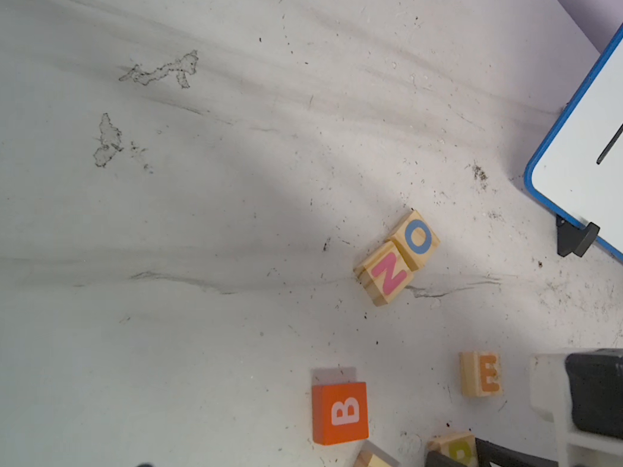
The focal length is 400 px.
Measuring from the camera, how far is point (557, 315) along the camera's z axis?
339 millimetres

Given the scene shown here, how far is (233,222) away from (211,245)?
1.9 cm

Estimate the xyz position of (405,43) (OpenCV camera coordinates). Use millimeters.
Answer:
(83, -151, 343)

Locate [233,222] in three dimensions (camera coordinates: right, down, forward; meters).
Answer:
(-0.043, -0.005, 0.241)

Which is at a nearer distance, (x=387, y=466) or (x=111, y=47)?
(x=387, y=466)

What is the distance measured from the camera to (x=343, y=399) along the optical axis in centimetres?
22.1

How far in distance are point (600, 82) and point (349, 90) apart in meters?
0.207

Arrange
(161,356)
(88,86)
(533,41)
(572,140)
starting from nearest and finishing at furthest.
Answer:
(161,356)
(88,86)
(572,140)
(533,41)

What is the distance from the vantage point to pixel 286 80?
28.3cm

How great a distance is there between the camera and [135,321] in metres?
0.208

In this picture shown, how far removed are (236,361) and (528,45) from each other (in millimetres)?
441

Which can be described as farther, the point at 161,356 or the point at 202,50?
the point at 202,50

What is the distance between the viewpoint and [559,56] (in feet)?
1.498

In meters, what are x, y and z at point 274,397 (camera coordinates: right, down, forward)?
(-0.019, 0.086, 0.222)

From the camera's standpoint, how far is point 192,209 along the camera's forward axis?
233 mm

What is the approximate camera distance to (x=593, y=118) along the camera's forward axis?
0.315 metres

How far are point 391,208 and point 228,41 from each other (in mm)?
147

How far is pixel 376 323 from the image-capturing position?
0.260 metres

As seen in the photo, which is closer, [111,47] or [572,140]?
[111,47]

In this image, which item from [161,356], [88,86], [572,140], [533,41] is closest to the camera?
[161,356]

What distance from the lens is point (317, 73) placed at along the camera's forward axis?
29.5 cm

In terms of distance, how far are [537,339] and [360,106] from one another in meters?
0.238

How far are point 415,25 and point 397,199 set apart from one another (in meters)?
0.161
